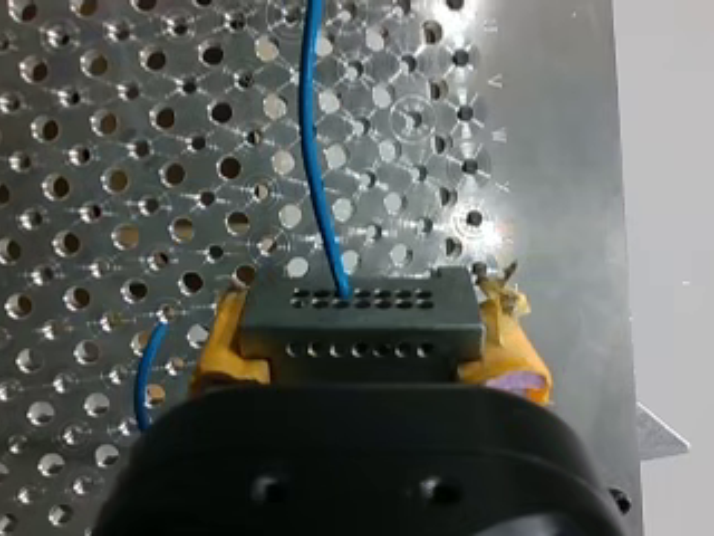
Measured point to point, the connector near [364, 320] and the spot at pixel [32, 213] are 0.172 metres apart.
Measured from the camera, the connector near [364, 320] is 0.118 metres away.
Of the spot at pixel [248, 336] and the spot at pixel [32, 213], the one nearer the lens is the spot at pixel [248, 336].
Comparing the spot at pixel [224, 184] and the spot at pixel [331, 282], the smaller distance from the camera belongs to the spot at pixel [331, 282].
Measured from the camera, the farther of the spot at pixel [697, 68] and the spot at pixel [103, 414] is the spot at pixel [697, 68].
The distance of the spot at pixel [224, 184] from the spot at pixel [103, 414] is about 0.098 metres.
